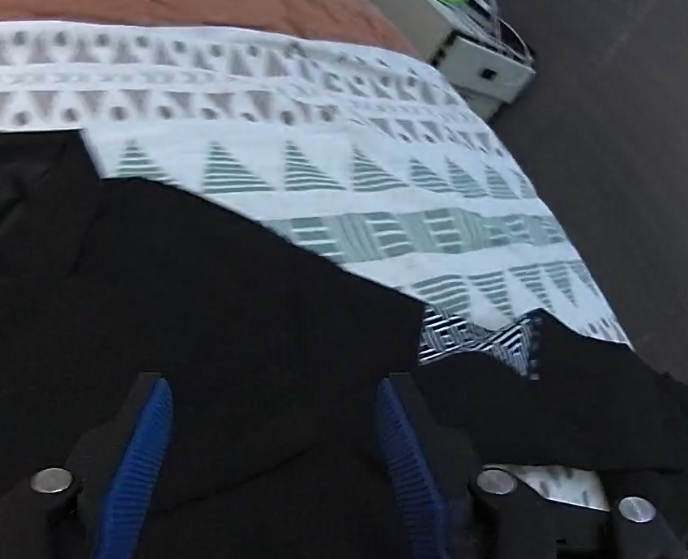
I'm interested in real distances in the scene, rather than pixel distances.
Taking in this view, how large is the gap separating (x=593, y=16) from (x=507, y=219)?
3.768 ft

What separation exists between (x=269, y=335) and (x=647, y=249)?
1.333 meters

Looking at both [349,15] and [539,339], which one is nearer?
[539,339]

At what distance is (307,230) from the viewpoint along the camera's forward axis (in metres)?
0.441

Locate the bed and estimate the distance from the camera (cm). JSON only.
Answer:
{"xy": [348, 154], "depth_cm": 53.0}

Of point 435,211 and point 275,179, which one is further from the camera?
point 435,211

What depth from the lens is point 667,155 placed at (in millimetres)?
1180

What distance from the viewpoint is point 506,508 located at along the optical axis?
0.071 meters

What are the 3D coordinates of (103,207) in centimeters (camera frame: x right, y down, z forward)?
(-17.1, -5.1, 32.3)

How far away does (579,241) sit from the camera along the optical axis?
4.738 feet

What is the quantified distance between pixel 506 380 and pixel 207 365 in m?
0.246

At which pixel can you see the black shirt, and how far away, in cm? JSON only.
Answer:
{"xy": [6, 380], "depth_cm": 22.6}

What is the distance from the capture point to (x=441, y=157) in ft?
2.066

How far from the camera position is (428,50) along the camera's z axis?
4.217 feet

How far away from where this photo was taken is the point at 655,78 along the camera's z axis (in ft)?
3.830

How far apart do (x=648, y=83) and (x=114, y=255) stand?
1.487 metres

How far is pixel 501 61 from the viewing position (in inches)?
52.74

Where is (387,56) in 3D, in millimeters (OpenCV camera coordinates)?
(78, -352, 735)

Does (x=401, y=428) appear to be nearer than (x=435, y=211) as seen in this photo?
Yes
